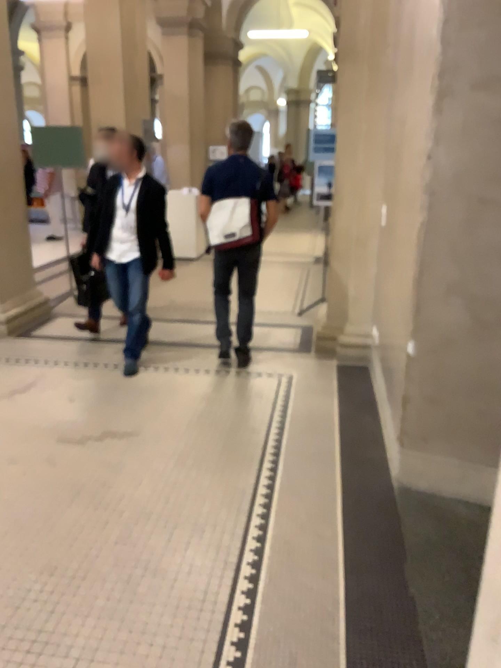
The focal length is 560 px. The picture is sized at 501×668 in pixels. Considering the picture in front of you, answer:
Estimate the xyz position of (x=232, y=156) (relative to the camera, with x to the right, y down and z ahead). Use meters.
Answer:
(-0.14, -1.25, 4.00)

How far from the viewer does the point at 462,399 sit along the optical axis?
257 cm

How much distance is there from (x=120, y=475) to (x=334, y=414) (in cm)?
140

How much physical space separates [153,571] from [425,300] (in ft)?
5.29

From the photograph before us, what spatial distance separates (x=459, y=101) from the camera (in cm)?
226

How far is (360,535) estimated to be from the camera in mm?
2418

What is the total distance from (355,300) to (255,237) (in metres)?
0.99

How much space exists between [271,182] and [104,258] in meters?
1.42

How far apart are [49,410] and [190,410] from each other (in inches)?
35.5

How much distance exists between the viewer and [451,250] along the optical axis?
7.95ft

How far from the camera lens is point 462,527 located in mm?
2457

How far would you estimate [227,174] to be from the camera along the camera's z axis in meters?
3.91

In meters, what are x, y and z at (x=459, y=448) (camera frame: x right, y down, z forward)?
(0.98, 0.55, 2.64)

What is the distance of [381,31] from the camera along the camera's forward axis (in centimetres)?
371

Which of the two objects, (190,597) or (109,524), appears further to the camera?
(109,524)

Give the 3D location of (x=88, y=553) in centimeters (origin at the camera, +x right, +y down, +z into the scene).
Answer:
(-66, 90, 230)

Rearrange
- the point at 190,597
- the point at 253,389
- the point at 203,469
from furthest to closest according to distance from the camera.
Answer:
the point at 253,389, the point at 203,469, the point at 190,597

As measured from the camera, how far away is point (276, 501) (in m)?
2.67

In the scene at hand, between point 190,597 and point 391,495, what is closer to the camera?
point 190,597

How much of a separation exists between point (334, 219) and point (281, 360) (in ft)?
4.00

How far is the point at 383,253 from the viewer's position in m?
3.94

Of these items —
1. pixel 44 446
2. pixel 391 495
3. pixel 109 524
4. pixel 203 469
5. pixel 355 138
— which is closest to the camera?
pixel 109 524

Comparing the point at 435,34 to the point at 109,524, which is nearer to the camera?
the point at 435,34
